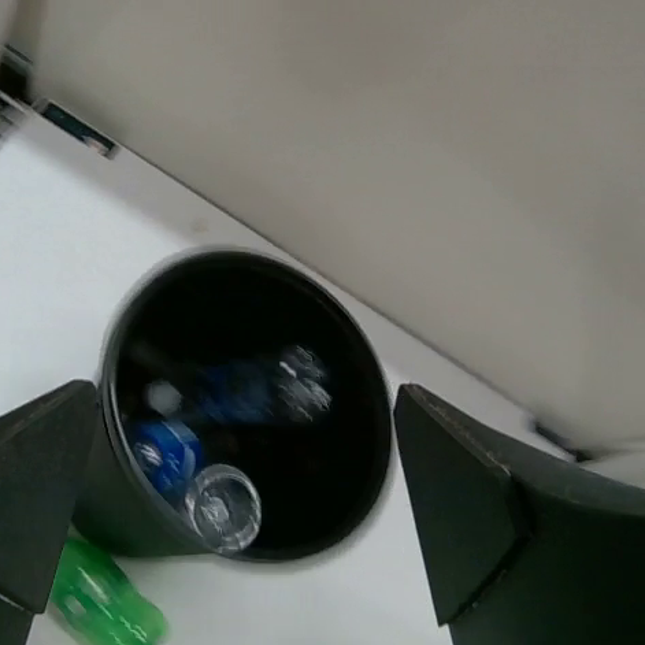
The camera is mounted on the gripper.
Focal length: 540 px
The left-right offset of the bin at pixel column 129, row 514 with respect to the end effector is 8 centimeters left.
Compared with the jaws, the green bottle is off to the left.
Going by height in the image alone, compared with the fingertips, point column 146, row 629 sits lower.
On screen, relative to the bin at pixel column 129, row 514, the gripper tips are higher.
